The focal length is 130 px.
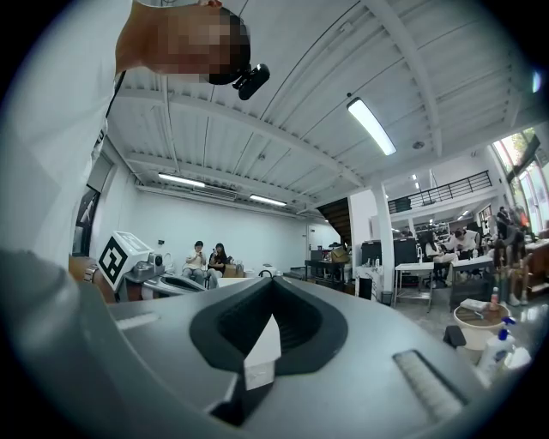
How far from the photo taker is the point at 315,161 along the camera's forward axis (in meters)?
2.593

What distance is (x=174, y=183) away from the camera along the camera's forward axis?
3.561 metres

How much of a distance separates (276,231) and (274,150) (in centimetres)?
351.0

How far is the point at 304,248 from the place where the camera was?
5.766 meters

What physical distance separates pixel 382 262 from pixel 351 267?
3.391 feet

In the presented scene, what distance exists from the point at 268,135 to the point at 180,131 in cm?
160.3

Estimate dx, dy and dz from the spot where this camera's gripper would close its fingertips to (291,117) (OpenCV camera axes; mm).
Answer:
(251, -1480, 1505)

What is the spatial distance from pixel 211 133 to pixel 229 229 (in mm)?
3216

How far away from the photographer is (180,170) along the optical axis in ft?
8.377

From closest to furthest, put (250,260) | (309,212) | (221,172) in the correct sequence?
(221,172), (250,260), (309,212)

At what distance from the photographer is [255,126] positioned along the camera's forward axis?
5.170ft

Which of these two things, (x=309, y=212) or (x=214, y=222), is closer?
(x=214, y=222)

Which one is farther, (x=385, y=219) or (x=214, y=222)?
(x=214, y=222)

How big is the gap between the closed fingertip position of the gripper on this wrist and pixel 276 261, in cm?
517.3

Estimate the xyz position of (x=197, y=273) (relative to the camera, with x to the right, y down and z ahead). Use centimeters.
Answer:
(-172.8, 130.6, 253.9)

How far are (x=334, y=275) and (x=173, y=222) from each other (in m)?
5.205

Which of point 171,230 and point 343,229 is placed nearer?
point 171,230

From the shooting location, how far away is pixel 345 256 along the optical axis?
135.20 inches

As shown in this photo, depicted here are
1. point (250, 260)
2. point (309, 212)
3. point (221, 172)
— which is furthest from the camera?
point (309, 212)

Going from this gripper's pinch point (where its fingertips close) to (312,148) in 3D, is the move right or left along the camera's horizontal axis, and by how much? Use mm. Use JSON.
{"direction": "right", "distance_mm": 686}

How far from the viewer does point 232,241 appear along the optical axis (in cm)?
438.8

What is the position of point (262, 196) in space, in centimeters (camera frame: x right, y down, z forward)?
(-36.1, -57.0, 376.8)

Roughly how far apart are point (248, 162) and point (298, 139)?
124.7cm

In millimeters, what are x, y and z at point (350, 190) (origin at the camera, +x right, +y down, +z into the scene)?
(2118, -708, 3283)

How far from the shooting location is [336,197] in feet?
12.242

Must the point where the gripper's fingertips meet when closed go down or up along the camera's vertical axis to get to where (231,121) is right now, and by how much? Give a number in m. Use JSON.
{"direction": "up", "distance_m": 1.321}

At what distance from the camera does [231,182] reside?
3.149m
